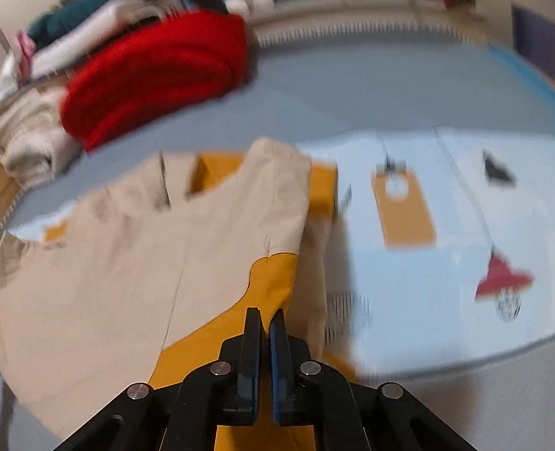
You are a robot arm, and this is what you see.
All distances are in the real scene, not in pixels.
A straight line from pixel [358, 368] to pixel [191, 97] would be 26.3 inches long.
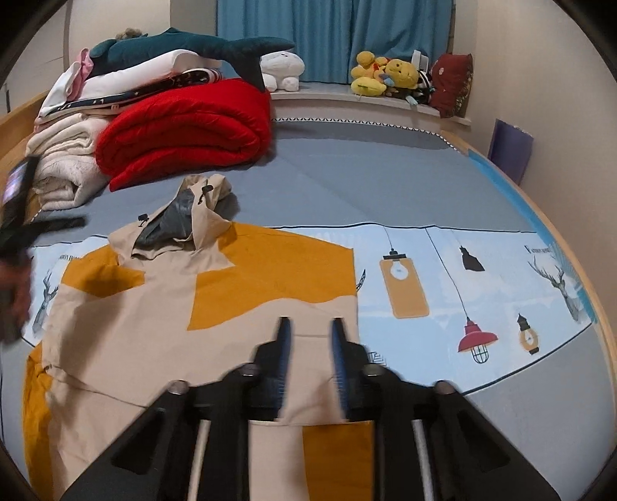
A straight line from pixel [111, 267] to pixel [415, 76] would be 53.7 inches long.
